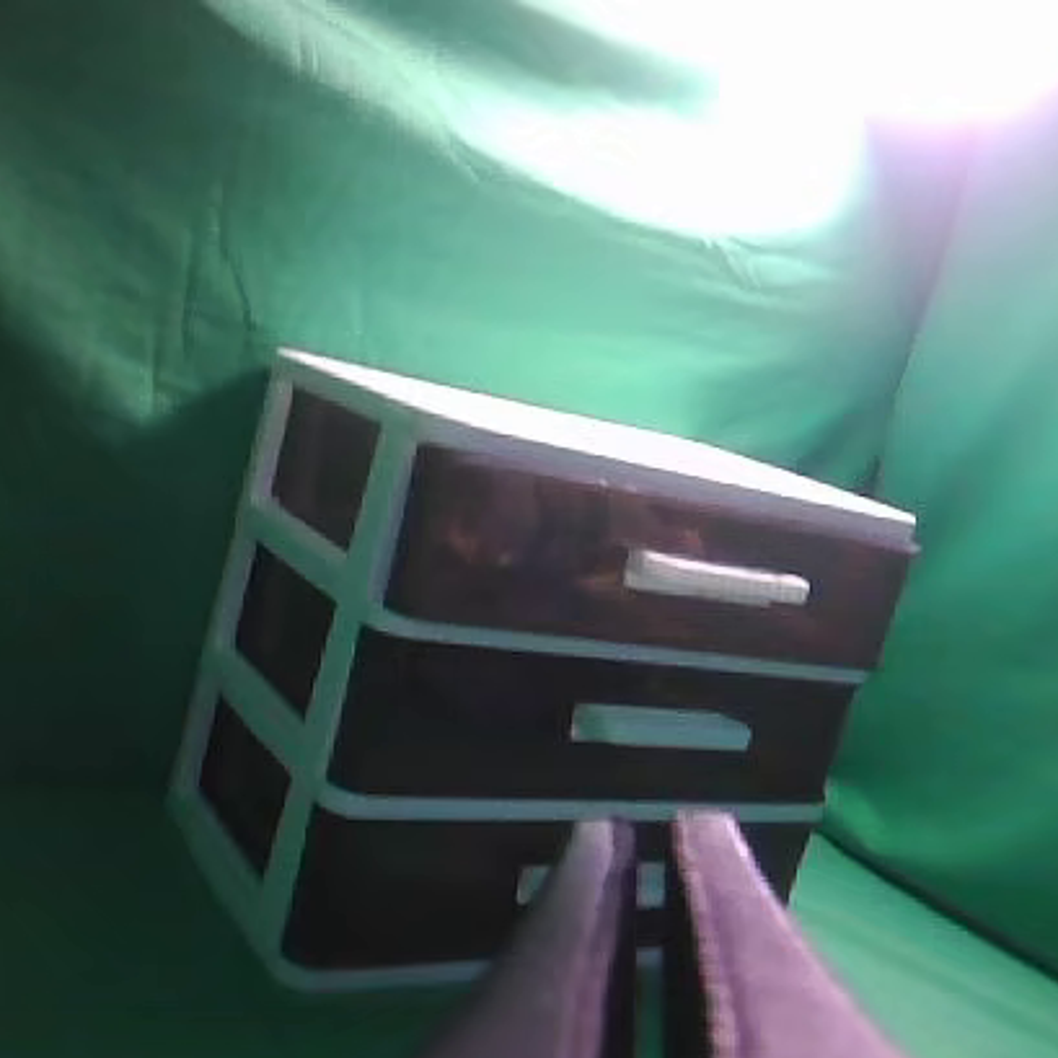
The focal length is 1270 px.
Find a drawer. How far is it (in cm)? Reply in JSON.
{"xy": [443, 717], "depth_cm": 61.1}
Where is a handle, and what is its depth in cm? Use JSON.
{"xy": [650, 570], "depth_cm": 62.7}
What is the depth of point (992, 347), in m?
0.95
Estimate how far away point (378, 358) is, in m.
0.79
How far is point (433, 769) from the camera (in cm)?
61.7
